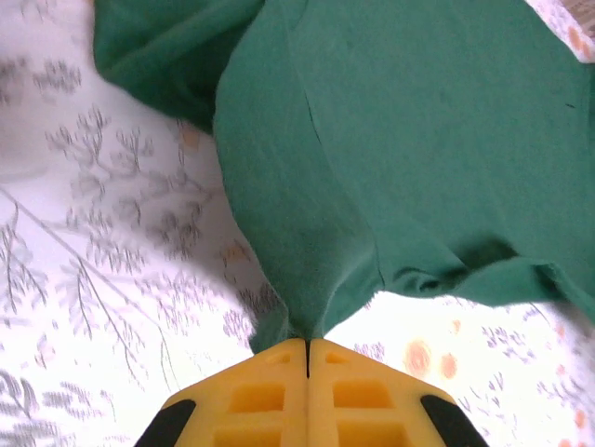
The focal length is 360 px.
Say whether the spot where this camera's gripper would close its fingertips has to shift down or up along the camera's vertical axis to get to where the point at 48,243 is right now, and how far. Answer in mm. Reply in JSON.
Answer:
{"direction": "up", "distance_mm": 24}

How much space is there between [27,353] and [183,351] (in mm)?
75

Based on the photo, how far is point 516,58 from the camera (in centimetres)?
46.4

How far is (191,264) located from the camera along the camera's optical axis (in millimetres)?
219

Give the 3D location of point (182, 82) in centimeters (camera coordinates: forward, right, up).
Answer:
(21.9, -7.2, 8.6)

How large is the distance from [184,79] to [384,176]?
0.575 ft

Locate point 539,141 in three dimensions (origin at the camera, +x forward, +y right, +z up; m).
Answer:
(0.465, 0.310, 0.108)

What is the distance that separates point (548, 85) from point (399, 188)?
1.171ft

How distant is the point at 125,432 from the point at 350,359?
0.17 metres

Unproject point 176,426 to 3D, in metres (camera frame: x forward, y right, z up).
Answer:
(0.056, -0.019, -0.031)

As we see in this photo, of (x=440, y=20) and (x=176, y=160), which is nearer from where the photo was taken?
(x=176, y=160)

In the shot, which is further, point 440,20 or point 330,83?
point 440,20

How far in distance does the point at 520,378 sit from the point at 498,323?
66 millimetres

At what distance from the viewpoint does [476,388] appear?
338 mm

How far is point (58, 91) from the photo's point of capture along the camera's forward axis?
0.19 meters

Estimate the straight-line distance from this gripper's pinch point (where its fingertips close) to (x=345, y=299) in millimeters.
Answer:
170

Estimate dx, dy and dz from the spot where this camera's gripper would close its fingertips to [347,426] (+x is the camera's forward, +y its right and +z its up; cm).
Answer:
(-3.6, 0.6, 0.2)

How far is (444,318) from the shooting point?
32.7cm

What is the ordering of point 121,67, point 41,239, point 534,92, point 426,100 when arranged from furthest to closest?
point 534,92 → point 426,100 → point 121,67 → point 41,239

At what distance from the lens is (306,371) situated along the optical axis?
0.239 feet

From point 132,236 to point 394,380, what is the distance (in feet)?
0.58

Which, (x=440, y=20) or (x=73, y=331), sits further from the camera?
(x=440, y=20)

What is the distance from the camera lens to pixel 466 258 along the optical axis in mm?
349

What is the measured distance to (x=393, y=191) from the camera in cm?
31.3

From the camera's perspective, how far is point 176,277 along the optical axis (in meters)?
0.21

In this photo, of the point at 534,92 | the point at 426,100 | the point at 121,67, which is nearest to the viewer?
the point at 121,67

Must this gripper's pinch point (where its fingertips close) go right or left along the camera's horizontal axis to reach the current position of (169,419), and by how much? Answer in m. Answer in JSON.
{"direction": "left", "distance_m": 0.023}
